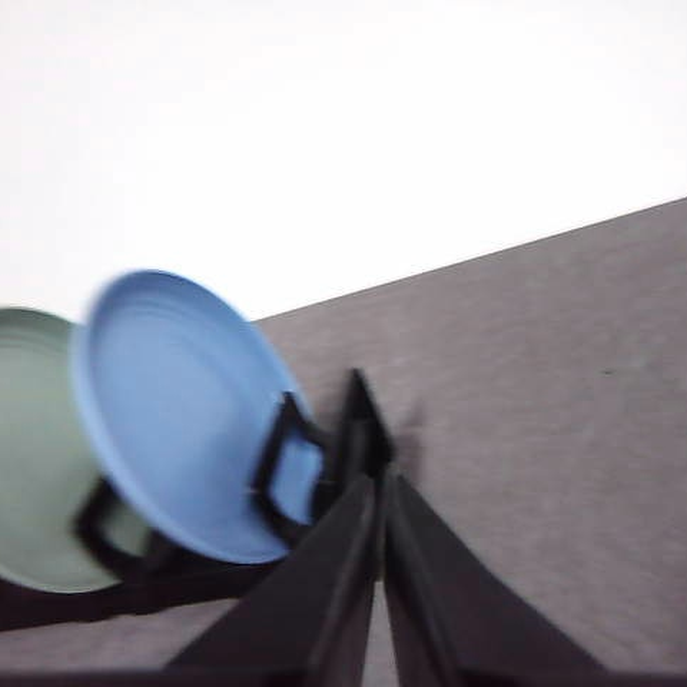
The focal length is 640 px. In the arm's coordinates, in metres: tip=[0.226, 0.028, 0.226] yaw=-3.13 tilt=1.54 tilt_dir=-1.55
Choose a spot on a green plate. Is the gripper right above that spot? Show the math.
Green plate: at (0, 445)
Spot straight below the gripper: below the image
Error right in the image ~ -0.272 m
Error up in the image ~ 0.249 m
Image right, in the arm's axes = (cos(yaw), sin(yaw)) = (cos(-3.13), sin(-3.13)) = (-1.000, -0.012)
Image up, in the arm's axes = (-sin(yaw), cos(yaw)) = (0.012, -1.000)
Move = error right * image right + error up * image up = -0.272 * (-1.000, -0.012) + 0.249 * (0.012, -1.000) = (0.275, -0.246) m
Target = tip + move = (0.226, 0.028) + (0.275, -0.246) = (0.501, -0.218) m
Distance to move = sqrt(0.275**2 + (-0.246)**2) = 0.369 m
Lined up (within 0.02 m)? 0.369 >= 0.02, so no
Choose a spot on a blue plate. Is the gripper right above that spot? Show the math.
Blue plate: at (186, 408)
Spot straight below the gripper: below the image
Error right in the image ~ -0.158 m
Error up in the image ~ 0.261 m
Image right, in the arm's axes = (cos(yaw), sin(yaw)) = (cos(-3.13), sin(-3.13)) = (-1.000, -0.012)
Image up, in the arm's axes = (-sin(yaw), cos(yaw)) = (0.012, -1.000)
Move = error right * image right + error up * image up = -0.158 * (-1.000, -0.012) + 0.261 * (0.012, -1.000) = (0.161, -0.259) m
Target = tip + move = (0.226, 0.028) + (0.161, -0.259) = (0.387, -0.231) m
Distance to move = sqrt(0.161**2 + (-0.259)**2) = 0.305 m
Lined up (within 0.02 m)? 0.305 >= 0.02, so no
